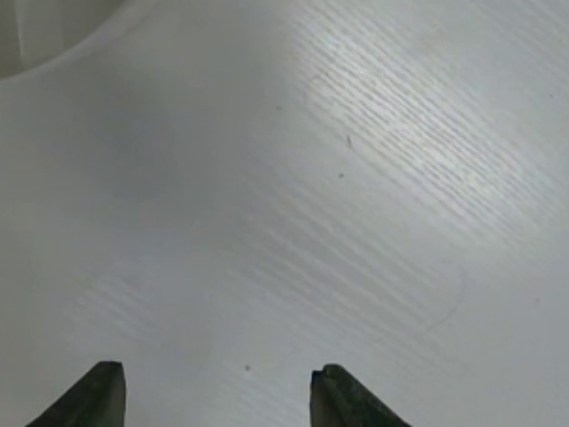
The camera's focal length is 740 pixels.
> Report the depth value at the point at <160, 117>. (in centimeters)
29.4
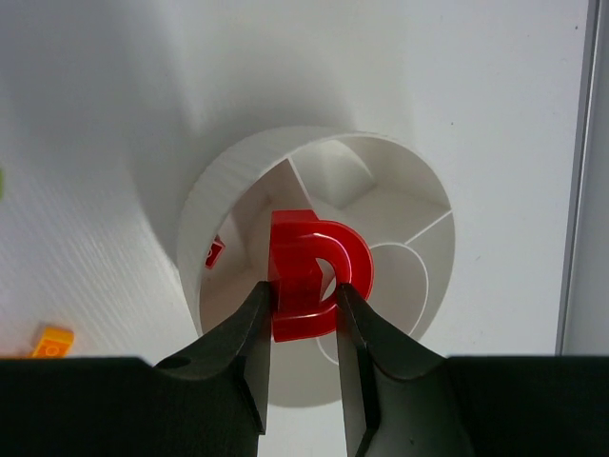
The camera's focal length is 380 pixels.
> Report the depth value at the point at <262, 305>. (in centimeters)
11.5
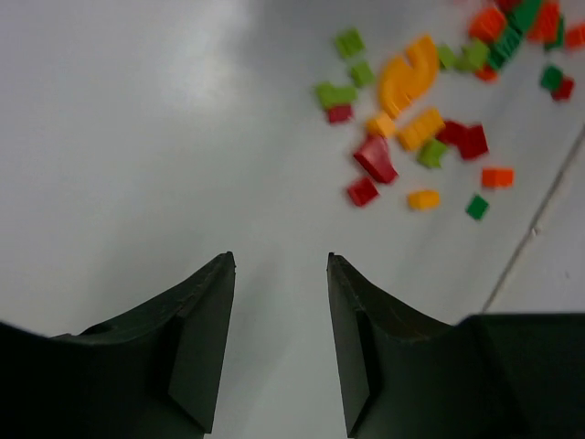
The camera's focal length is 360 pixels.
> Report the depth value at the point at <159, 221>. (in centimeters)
22.0
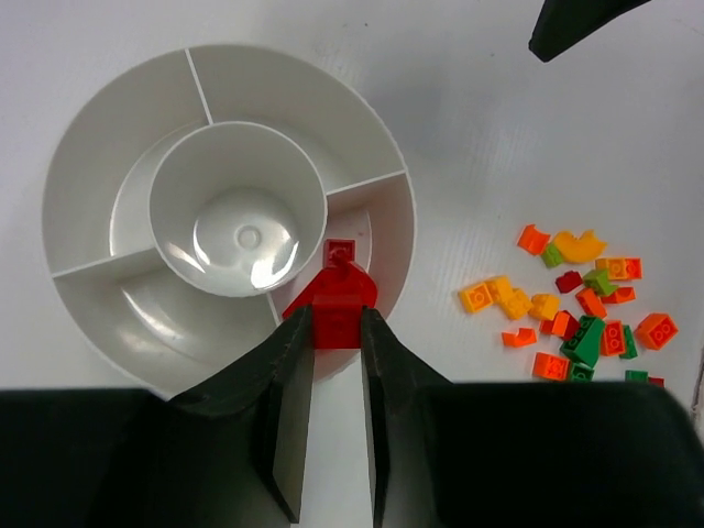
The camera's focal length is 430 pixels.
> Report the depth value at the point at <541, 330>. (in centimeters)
30.1
